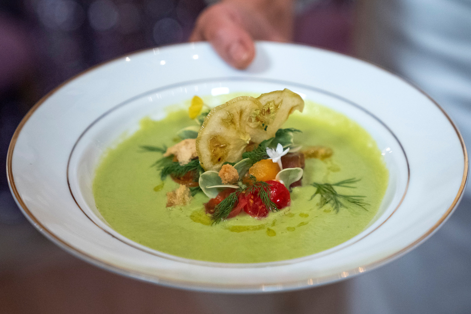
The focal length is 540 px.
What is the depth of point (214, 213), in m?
0.273
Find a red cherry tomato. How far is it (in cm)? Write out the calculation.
Pixel: (274, 197)
Endpoints: (244, 210), (288, 190)
Size in the image = √((288 − 244)² + (210 − 190)²) = 48 px
Physical size ≈ 2.5 cm
Depth = focal length × physical size ÷ size in the image = 540 × 2.5 ÷ 48 = 28.1 cm
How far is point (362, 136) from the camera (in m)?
0.333
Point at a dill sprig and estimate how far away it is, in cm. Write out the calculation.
Pixel: (234, 198)
Endpoints: (212, 214), (271, 186)
Size in the image = √((271 − 212)² + (214 − 186)²) = 65 px
Physical size ≈ 3.2 cm
Depth = focal length × physical size ÷ size in the image = 540 × 3.2 ÷ 65 = 26.6 cm
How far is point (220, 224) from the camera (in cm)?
27.0
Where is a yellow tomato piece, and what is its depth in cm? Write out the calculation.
Pixel: (264, 170)
Endpoints: (248, 171), (280, 169)
Size in the image = √((280 − 248)² + (171 − 169)²) = 32 px
Physical size ≈ 1.6 cm
Depth = focal length × physical size ÷ size in the image = 540 × 1.6 ÷ 32 = 27.0 cm
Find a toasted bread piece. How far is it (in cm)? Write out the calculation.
Pixel: (183, 151)
Endpoints: (164, 156), (196, 147)
Size in the image = √((196 − 164)² + (156 − 147)²) = 33 px
Physical size ≈ 1.8 cm
Depth = focal length × physical size ÷ size in the image = 540 × 1.8 ÷ 33 = 29.5 cm
